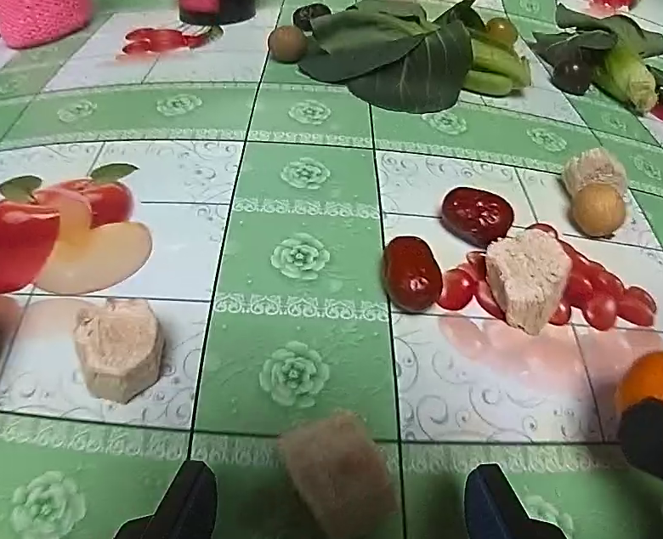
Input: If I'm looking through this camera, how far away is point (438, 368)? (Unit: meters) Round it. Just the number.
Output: 0.16
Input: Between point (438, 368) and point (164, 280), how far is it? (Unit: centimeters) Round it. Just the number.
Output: 10
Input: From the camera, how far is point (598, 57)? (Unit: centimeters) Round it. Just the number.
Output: 32
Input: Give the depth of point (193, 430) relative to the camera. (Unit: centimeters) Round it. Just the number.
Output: 14
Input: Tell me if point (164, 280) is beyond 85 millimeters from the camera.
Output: yes
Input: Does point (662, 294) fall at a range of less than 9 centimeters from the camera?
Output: no
